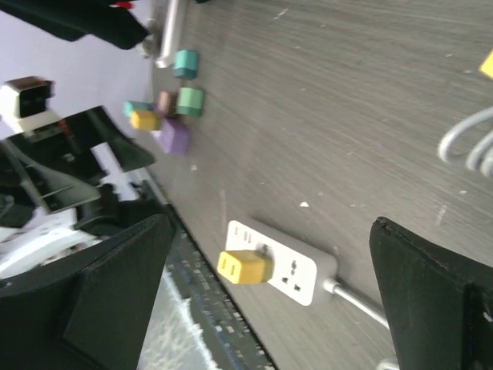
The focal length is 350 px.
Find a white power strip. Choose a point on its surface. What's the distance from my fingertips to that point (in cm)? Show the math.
Where the fingertips would meet: at (266, 223), depth: about 14.9 cm
White power strip: at (305, 266), depth: about 34.3 cm
Forward = object depth - fingertip depth = 34.3 - 14.9 = 19.4 cm
Right of the fingertips: about 3.4 cm
Down from the fingertips: about 6.5 cm
Total distance = sqrt(forward^2 + right^2 + down^2) = sqrt(19.4^2 + 3.4^2 + 6.5^2) = 20.7 cm
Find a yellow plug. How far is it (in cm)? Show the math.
Position in the image: (244, 266)
Opposite edges: (216, 267), (272, 267)
Size in the image = 272 - 216 = 56 px
Physical size: about 6.0 cm
Distance = focal length * physical size / size in the image = 350 * 6.0 / 56 = 37.5 cm
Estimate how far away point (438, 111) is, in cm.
27.5
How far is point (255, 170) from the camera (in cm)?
46.3
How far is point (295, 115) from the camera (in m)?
0.41
